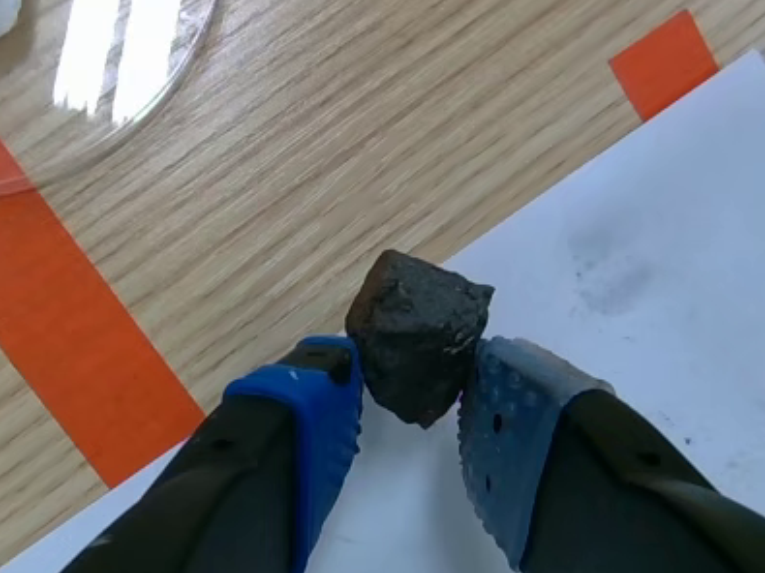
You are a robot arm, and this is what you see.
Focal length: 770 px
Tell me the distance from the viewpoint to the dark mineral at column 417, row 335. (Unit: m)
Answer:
0.132 m.
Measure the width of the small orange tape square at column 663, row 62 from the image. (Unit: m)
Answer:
Looks like 0.013 m.
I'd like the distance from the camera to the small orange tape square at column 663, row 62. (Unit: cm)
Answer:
I'd say 14.0 cm.
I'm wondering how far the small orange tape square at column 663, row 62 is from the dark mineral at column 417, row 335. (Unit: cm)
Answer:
About 7.0 cm.
